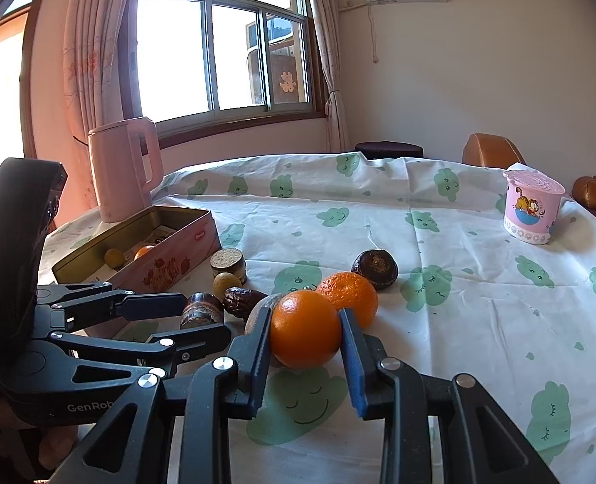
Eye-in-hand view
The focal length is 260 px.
Checking: how far is the point at (379, 376) from my camera right now, in centimetres? -> 7.1 centimetres
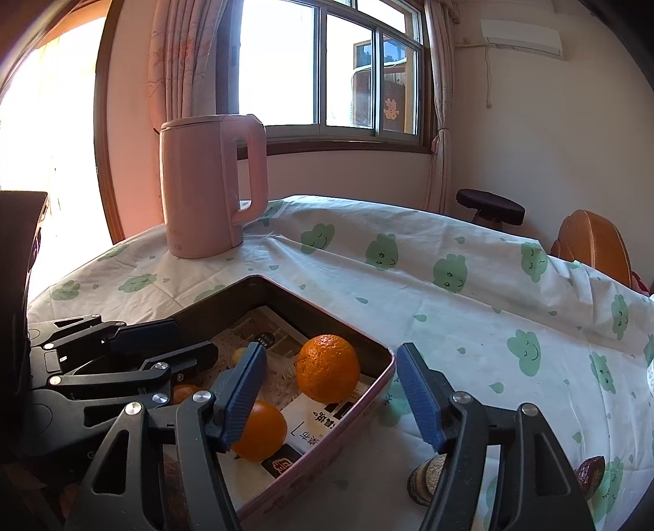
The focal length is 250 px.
Checking: how far is the point at (265, 336) from my camera right now, in centimetres? -> 21.6 centimetres
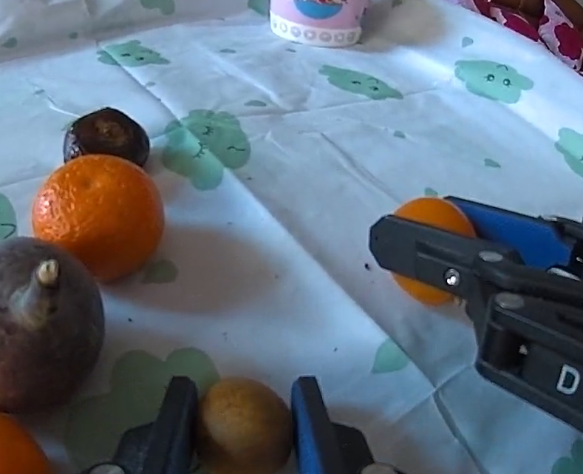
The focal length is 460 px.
Checking: how far is the point at (232, 258) from my camera right now, in centimetres? -> 16.7 centimetres
